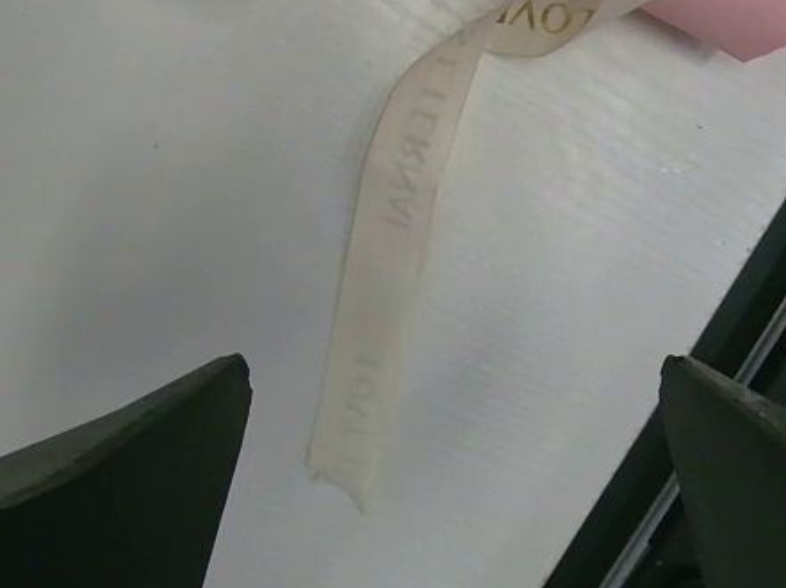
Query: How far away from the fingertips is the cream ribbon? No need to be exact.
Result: About 9cm
